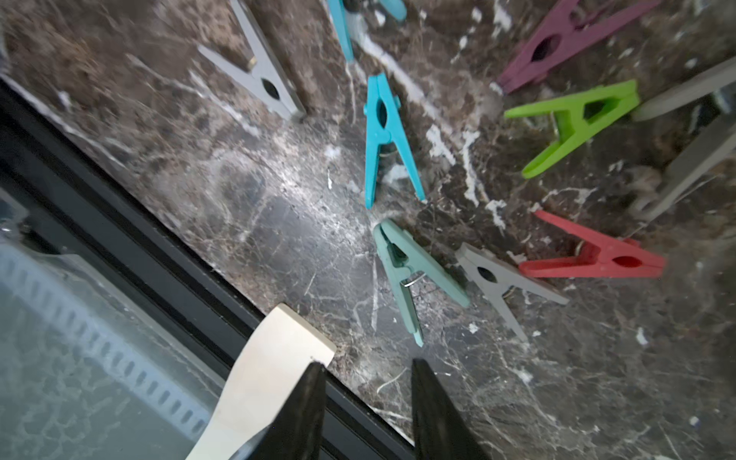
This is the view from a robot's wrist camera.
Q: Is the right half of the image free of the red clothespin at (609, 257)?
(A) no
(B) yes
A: A
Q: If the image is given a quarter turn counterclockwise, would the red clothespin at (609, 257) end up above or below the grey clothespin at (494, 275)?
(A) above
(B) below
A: A
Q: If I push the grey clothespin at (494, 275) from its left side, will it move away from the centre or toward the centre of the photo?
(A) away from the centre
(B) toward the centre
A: A
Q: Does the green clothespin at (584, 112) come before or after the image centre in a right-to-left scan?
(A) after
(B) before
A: B
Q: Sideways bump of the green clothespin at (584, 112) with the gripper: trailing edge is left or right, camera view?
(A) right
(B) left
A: B
